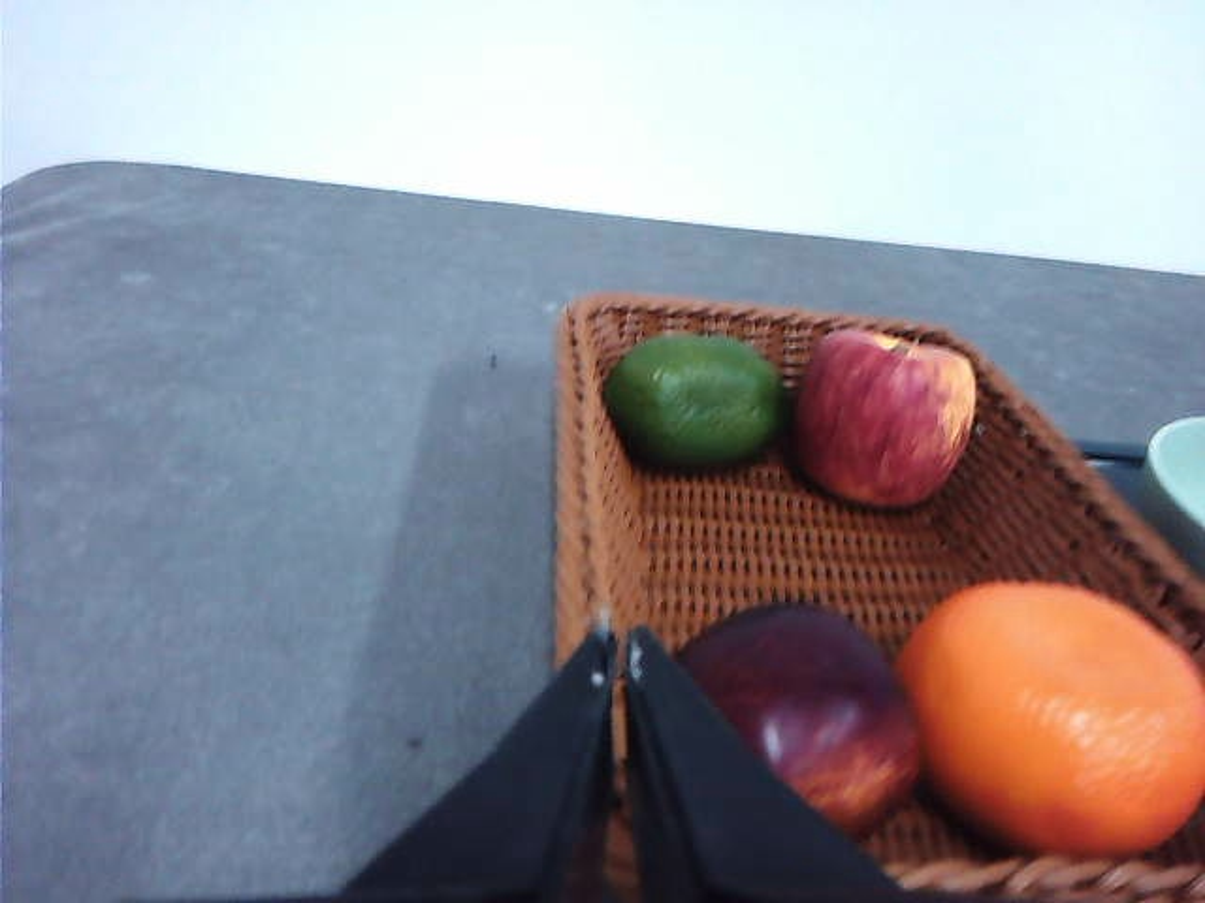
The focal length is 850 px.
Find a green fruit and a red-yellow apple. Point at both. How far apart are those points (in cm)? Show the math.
Green fruit: at (691, 399), depth ≈ 34.5 cm
Red-yellow apple: at (885, 405), depth ≈ 33.1 cm
Gap across the image ≈ 7.4 cm
Depth gap = 34.5 − 33.1 = 1.4 cm
Distance = √(gap across the image² + depth gap²) = √(7.4² + 1.4²) = 7.5 cm
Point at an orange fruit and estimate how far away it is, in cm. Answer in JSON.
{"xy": [1060, 710], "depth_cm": 20.8}
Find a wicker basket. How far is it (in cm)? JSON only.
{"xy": [667, 550], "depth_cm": 32.9}
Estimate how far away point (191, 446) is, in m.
0.37
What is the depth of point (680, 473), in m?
0.37
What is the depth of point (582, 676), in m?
0.11
